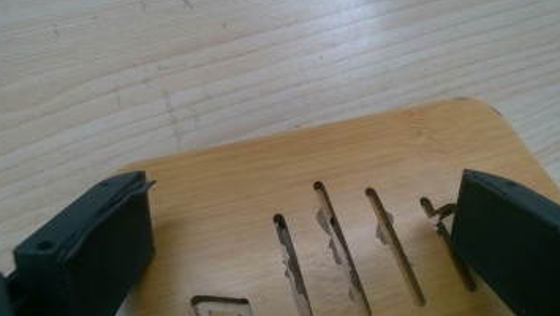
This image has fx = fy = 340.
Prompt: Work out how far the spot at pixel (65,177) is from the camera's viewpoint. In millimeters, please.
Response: 118mm

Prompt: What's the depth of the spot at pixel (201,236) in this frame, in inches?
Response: 3.9in

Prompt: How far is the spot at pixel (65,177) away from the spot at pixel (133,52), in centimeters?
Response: 6.4cm

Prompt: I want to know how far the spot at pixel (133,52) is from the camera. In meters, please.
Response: 0.151m

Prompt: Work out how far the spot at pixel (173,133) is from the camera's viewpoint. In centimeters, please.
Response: 12.9cm

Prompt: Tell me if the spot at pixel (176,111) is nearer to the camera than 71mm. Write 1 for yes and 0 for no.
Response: 0

